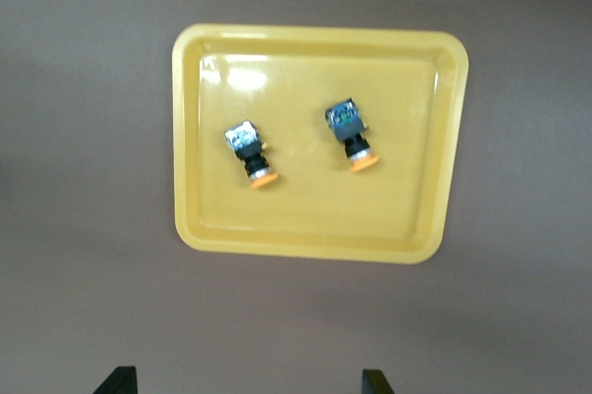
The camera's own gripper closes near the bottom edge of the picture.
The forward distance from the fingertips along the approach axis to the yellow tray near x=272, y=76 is 32.8 cm.
